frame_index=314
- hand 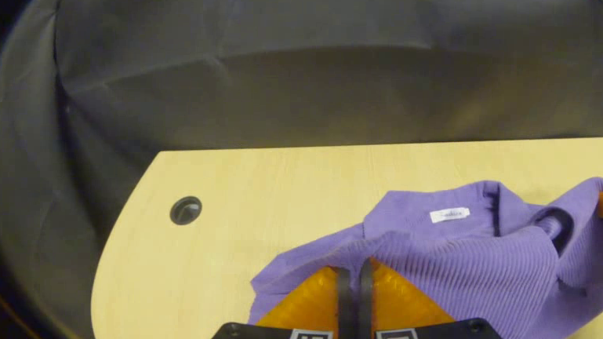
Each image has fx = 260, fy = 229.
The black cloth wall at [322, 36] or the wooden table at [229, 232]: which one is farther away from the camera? The wooden table.
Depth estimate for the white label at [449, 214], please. 28.2 centimetres.
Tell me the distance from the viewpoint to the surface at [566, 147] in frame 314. 32.6 centimetres.
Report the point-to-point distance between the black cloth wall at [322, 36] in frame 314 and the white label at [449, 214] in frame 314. 32.1 centimetres.
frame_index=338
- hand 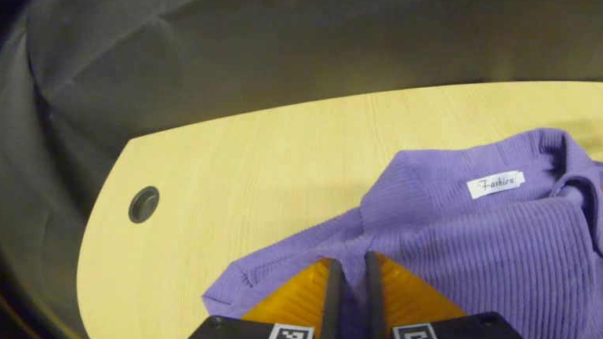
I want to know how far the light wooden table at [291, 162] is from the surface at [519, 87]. 32.7 centimetres.
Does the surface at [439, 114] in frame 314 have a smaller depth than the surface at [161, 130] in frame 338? Yep.
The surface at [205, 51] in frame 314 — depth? 33.3 centimetres.
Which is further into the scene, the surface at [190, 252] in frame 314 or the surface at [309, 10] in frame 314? The surface at [190, 252] in frame 314.
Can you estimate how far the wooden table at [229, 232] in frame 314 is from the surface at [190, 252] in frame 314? 7.2 centimetres.
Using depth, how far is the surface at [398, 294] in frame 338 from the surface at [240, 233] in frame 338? 16.6 centimetres.
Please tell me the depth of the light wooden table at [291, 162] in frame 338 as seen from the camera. 26.5 centimetres.
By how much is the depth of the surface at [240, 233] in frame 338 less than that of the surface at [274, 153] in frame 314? 22.8 centimetres.
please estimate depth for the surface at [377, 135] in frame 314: 40.3 centimetres.
